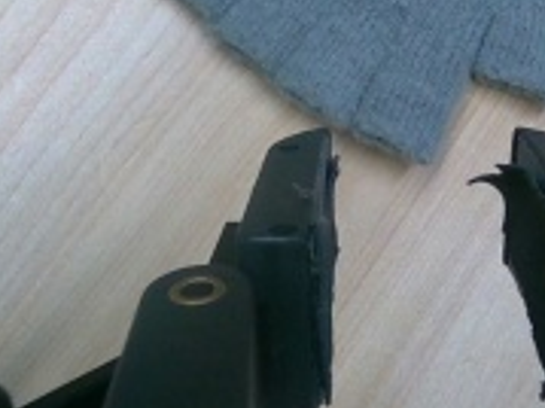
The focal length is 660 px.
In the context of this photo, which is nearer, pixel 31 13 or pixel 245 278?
pixel 245 278

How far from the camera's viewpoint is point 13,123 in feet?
0.600

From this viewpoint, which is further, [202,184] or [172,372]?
[202,184]

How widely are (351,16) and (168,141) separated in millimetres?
64

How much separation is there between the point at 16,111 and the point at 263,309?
0.124 meters

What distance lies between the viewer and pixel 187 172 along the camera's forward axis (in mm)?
183

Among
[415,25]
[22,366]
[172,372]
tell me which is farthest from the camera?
[415,25]

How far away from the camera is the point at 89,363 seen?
0.172 metres

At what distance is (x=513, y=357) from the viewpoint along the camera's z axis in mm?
177

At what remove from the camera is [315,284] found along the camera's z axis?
0.084 metres

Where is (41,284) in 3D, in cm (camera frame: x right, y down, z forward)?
(-5.6, 2.0, 17.5)

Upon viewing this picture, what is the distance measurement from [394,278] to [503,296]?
0.032 m

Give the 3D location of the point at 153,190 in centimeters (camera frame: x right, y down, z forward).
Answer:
(-3.0, -0.4, 18.1)

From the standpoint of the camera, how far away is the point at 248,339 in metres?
0.071

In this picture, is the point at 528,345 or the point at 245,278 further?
the point at 528,345

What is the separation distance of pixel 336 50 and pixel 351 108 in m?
0.018

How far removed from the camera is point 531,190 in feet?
0.303

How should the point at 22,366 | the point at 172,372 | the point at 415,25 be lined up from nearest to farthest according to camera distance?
the point at 172,372 < the point at 22,366 < the point at 415,25

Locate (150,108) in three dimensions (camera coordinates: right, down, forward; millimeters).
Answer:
(-32, -26, 186)

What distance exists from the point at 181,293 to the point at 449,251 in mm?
118

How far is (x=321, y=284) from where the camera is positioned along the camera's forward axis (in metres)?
0.086

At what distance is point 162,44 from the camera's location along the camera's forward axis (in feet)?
0.623

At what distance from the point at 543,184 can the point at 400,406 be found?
100 millimetres
